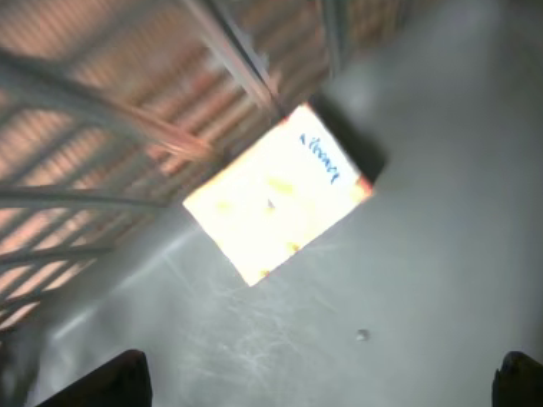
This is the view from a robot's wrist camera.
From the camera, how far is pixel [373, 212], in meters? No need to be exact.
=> 0.24 meters
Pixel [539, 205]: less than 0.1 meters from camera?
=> no
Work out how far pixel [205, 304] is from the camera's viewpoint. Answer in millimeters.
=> 250 millimeters
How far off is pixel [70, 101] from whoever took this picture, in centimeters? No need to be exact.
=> 11 centimeters
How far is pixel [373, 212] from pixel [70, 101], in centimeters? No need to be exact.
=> 16 centimeters
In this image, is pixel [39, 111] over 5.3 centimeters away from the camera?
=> yes
